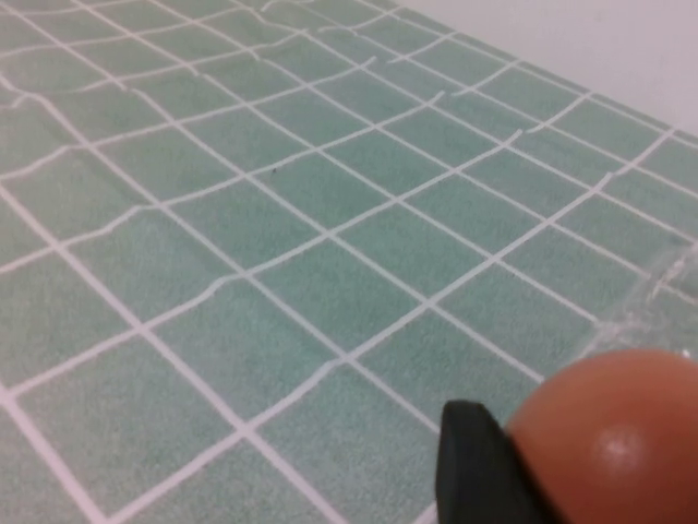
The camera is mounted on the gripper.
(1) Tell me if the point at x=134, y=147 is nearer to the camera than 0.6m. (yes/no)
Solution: yes
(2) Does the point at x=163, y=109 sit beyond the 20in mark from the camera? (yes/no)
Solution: no
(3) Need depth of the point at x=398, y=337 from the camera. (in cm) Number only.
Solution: 20.6
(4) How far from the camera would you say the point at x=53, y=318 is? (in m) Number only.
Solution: 0.193
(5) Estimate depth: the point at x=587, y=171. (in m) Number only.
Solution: 0.304
